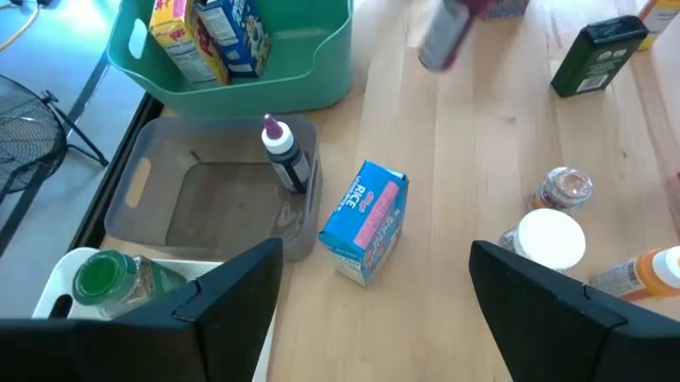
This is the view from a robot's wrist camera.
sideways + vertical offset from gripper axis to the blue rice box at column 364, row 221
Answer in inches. 0.2 in right, then 1.8 in down
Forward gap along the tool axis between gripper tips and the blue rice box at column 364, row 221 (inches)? 5.0 in
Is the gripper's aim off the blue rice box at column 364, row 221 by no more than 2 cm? No
